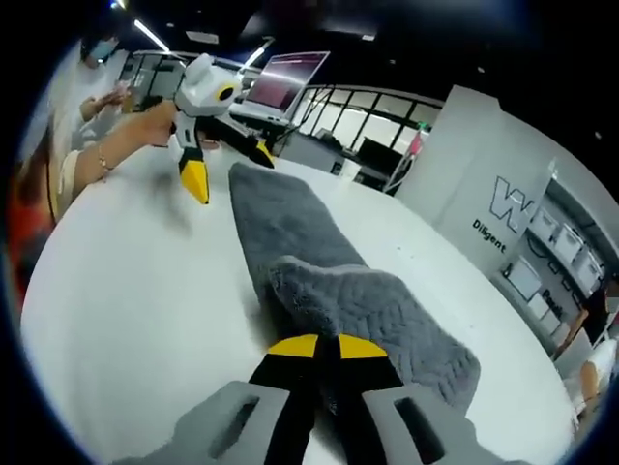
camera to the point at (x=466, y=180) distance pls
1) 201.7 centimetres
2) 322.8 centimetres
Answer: 1)
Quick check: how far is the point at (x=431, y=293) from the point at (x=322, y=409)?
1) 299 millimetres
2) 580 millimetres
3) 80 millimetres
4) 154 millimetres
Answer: 1)
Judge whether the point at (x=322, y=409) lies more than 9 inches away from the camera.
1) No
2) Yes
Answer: 1)
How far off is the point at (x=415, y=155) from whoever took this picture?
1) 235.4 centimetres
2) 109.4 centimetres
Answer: 1)
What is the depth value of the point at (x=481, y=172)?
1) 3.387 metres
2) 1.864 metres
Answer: 2)
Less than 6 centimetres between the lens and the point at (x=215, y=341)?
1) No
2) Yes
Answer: 1)
